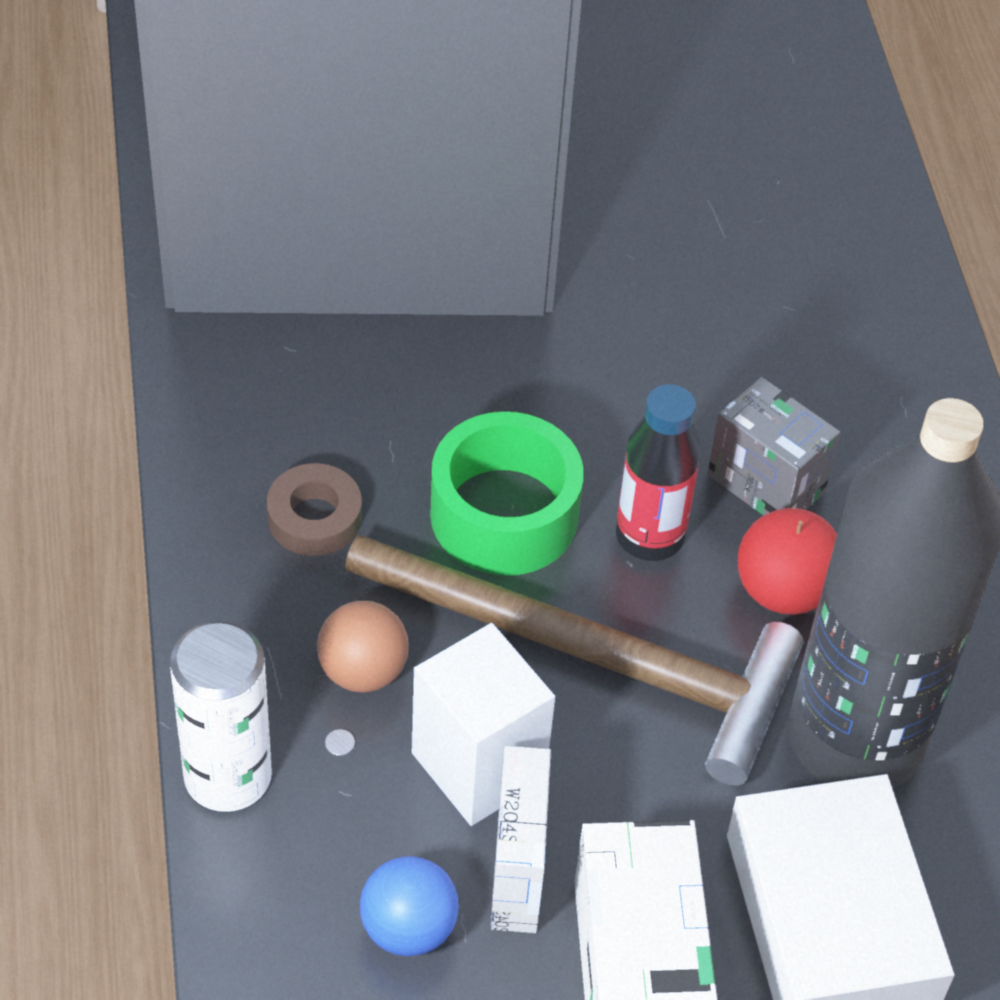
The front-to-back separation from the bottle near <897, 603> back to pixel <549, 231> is 1 foot.
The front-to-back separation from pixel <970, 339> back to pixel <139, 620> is 3 feet.
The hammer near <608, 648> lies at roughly 5 feet from the camera.
